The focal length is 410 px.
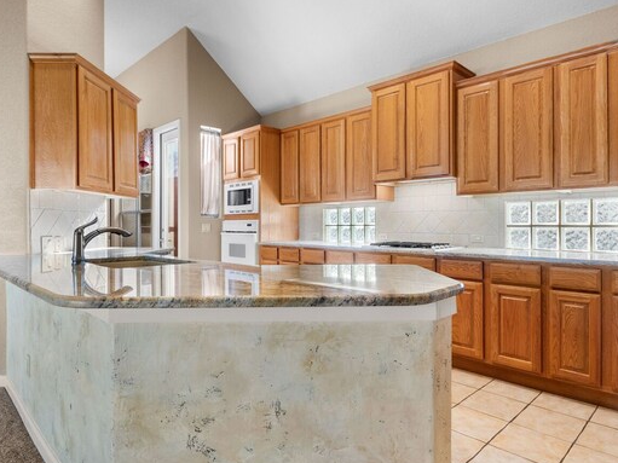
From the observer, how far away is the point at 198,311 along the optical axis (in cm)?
118

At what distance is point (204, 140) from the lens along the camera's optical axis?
556 cm

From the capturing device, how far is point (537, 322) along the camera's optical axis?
2679mm

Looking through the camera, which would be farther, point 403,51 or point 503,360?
point 403,51

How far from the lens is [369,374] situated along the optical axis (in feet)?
3.86

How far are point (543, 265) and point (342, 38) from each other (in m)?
3.06

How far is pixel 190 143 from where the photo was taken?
5.35 m

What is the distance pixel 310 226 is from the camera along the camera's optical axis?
17.6 ft

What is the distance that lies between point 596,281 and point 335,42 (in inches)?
134

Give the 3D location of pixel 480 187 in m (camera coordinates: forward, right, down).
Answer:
(3.28, 1.40, -0.35)

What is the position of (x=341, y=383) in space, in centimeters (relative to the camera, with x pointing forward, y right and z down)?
(118, 10, 43)

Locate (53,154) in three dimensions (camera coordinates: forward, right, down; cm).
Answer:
(285, -169, -52)

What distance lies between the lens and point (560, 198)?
3159 mm

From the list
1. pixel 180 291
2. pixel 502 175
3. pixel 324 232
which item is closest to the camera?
pixel 180 291

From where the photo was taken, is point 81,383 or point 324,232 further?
point 324,232

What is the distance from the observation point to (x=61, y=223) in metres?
3.18

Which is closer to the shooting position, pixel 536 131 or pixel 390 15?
pixel 536 131

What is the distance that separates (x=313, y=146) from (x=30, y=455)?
373cm

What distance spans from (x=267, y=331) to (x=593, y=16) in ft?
11.4

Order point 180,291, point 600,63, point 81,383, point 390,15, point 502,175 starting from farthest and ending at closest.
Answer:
1. point 390,15
2. point 502,175
3. point 600,63
4. point 81,383
5. point 180,291

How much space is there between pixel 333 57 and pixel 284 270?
12.0ft

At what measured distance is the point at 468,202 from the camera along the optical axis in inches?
146

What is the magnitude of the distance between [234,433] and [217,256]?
457 cm
